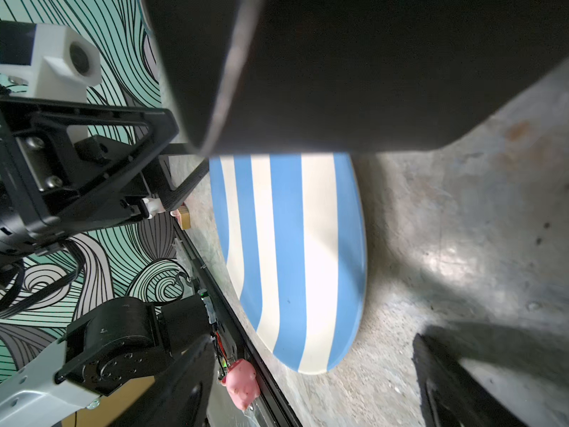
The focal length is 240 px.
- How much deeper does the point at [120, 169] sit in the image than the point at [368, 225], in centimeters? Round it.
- ~5 centimeters
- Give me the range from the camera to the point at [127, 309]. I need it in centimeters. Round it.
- ~31 centimeters
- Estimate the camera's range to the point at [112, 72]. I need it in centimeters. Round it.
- ~47 centimeters
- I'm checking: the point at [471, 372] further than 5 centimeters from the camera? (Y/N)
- Y
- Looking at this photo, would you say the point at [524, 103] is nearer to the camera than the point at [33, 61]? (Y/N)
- Y
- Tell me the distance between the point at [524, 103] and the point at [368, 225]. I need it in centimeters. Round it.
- ~6 centimeters
